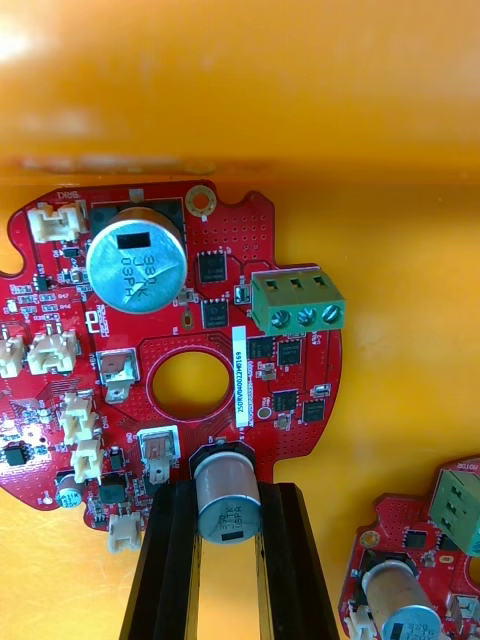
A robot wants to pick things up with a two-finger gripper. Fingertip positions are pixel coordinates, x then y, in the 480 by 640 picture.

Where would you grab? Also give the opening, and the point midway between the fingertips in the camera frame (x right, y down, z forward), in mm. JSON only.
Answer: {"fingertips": [[293, 226], [295, 362]], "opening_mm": 31, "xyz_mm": [14, -3, 86]}

